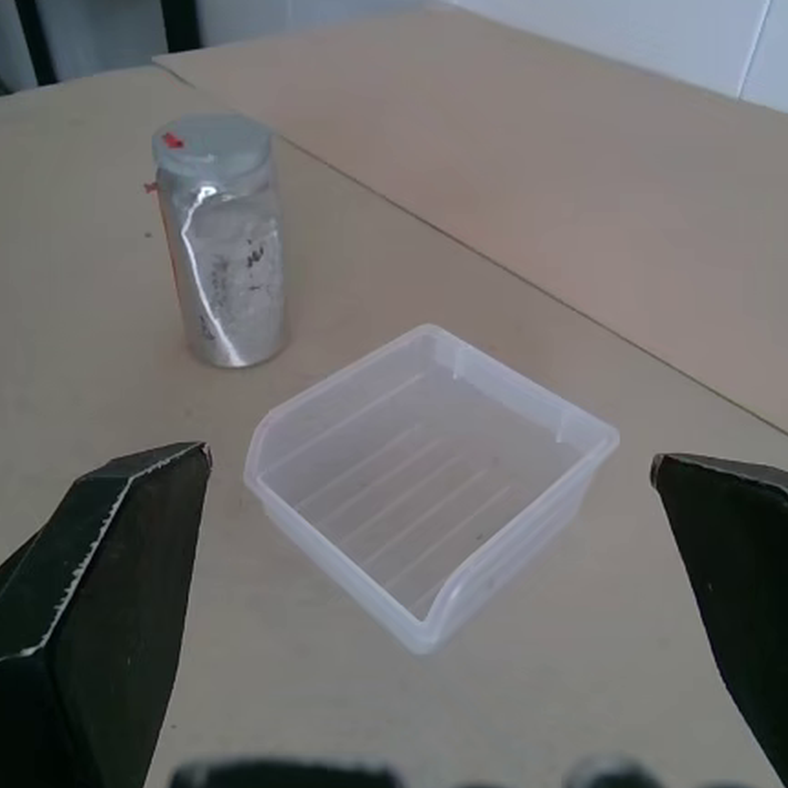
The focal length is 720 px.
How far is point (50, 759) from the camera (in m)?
0.062
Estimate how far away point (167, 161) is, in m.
0.306
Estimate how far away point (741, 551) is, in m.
0.082
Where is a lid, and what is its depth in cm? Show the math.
Position in the image: (196, 147)
Edge pixels: (152, 149), (269, 149)
Size in the image = 269 - 152 = 117 px
Real size ≈ 5.0 cm
Distance = focal length · real size / size in the image = 720 · 5.0 / 117 = 30.8 cm
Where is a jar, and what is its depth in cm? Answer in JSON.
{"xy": [216, 180], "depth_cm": 30.5}
